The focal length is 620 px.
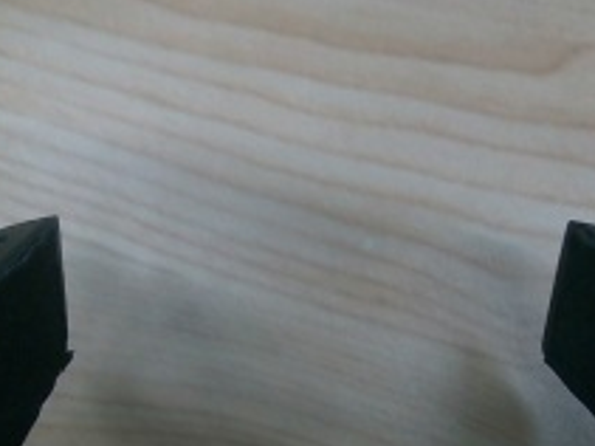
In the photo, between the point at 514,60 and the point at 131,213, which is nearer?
the point at 131,213

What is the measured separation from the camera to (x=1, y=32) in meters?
0.147

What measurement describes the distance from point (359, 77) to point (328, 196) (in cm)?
3.4

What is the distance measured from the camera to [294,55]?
148 millimetres

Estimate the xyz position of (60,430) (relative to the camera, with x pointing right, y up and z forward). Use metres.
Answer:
(-0.041, -0.036, 0.104)

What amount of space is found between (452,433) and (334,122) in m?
0.069

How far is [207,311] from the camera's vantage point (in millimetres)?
116

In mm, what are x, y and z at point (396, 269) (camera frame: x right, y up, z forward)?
(19, -9, 122)

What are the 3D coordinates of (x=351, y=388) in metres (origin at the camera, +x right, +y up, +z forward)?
(0.009, -0.030, 0.111)

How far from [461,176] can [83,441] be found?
0.091m

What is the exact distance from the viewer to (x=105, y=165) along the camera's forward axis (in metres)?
0.130

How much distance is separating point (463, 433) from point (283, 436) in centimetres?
3.1

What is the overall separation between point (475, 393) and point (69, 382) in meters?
0.073

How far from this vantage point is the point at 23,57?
14.3cm

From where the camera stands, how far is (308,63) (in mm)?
147

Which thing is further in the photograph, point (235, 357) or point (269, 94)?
point (269, 94)

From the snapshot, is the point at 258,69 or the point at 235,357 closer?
the point at 235,357

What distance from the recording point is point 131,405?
0.107 metres

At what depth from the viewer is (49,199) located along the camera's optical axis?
12.5 cm

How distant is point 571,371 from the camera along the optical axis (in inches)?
3.57

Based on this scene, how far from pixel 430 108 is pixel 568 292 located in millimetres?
63
